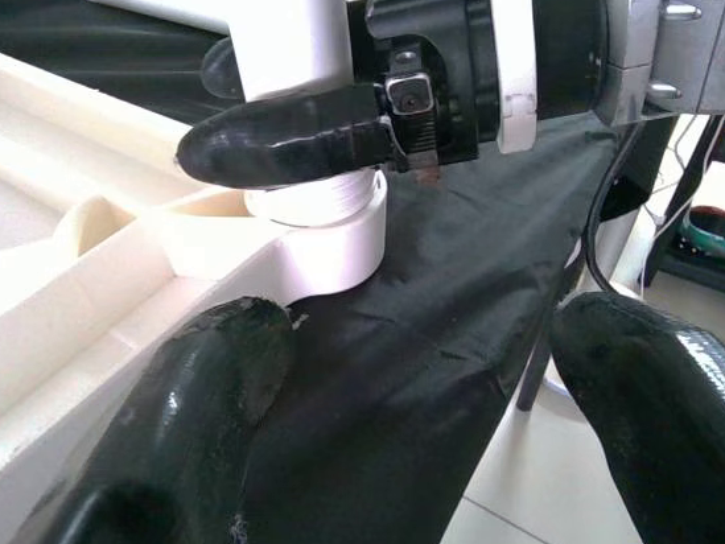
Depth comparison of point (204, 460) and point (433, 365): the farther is point (433, 365).
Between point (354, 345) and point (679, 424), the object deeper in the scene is point (354, 345).
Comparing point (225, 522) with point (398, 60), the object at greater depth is point (398, 60).
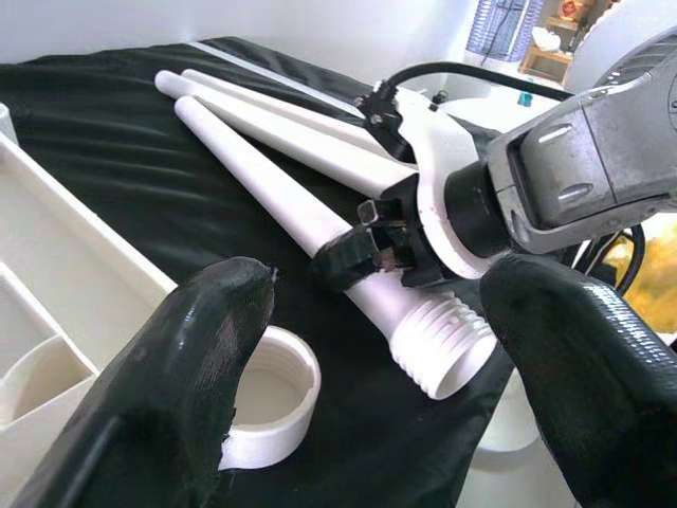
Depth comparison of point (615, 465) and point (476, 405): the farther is point (476, 405).
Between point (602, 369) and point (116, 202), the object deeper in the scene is point (116, 202).
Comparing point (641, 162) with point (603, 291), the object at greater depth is point (641, 162).
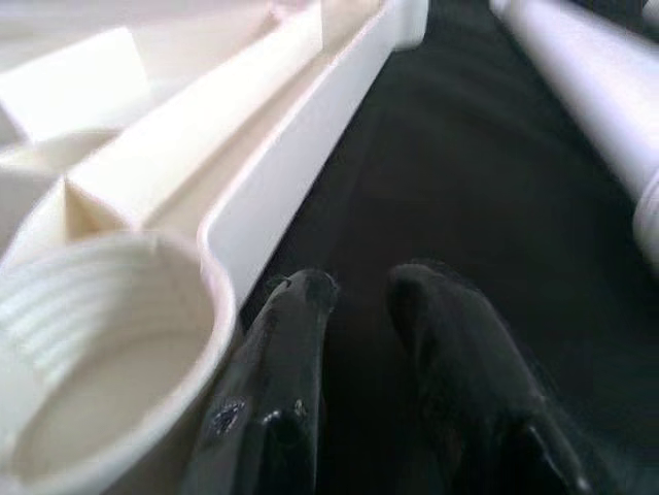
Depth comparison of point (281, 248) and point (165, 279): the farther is point (281, 248).
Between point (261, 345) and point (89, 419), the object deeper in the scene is point (89, 419).
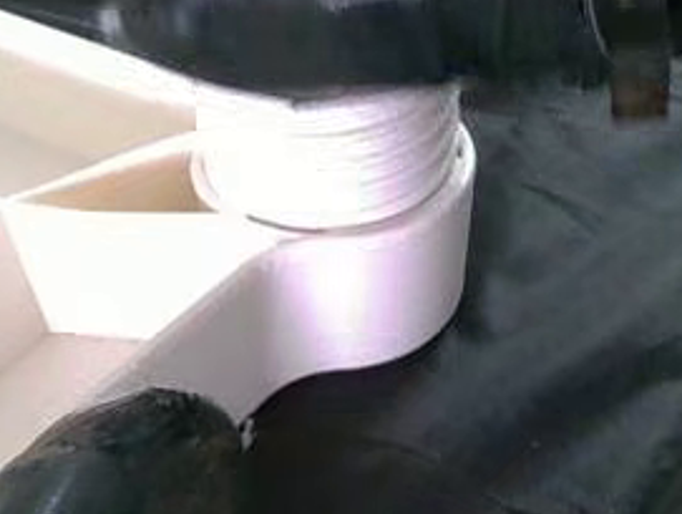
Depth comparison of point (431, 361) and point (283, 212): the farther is point (431, 361).
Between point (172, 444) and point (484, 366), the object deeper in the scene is point (484, 366).
